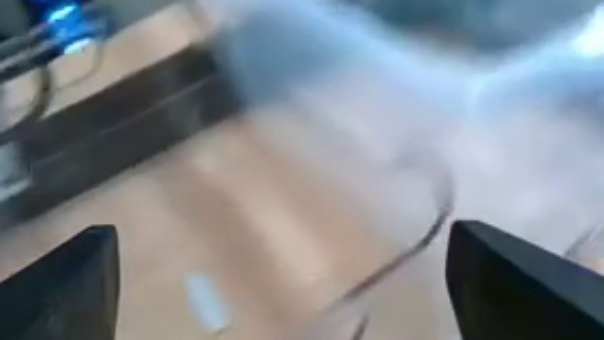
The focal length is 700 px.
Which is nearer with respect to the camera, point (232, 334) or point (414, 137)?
point (414, 137)

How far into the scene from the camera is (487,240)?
10.0 cm

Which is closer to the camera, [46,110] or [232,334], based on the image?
[232,334]

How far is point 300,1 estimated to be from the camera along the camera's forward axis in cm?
23.1

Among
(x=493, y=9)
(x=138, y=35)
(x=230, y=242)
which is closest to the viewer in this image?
(x=230, y=242)

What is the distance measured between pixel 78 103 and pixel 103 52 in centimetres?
8.1

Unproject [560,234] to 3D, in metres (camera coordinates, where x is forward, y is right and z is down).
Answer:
(0.329, 0.116, 0.029)

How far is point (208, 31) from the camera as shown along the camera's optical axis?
1.685ft

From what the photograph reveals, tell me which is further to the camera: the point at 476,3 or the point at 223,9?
the point at 476,3

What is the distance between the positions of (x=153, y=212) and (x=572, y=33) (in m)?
0.262

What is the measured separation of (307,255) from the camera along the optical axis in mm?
344

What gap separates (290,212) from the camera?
1.209ft

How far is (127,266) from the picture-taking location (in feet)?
1.186

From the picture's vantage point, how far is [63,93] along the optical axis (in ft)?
1.563

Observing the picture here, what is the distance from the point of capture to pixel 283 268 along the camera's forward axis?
0.341 m

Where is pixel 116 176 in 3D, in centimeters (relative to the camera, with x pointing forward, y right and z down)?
(42.0, -11.5, 0.4)

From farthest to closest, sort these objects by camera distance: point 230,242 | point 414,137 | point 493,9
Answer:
point 493,9 → point 230,242 → point 414,137

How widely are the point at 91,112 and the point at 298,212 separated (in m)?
0.172

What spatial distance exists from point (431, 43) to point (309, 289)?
21.0cm

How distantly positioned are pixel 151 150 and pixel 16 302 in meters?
0.360

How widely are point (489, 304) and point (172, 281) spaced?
0.271 metres

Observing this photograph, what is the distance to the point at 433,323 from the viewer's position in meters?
0.306

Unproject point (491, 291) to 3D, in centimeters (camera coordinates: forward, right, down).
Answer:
(9.5, 2.5, 1.6)
